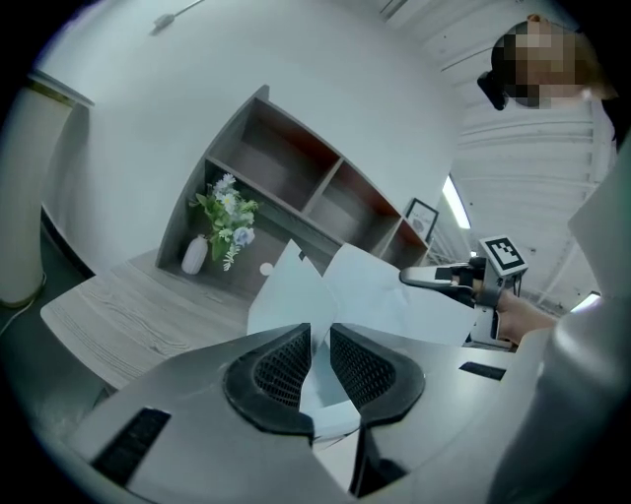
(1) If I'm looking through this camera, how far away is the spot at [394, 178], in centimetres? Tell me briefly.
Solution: The camera is separated from the spot at [394, 178] by 61cm.
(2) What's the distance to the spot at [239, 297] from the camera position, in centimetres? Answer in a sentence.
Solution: The picture puts the spot at [239, 297] at a depth of 46cm.
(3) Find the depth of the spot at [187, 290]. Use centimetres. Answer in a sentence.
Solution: From the viewpoint of this photo, the spot at [187, 290] is 32cm away.
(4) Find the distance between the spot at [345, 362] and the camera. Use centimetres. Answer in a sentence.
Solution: The spot at [345, 362] has a depth from the camera of 8cm.
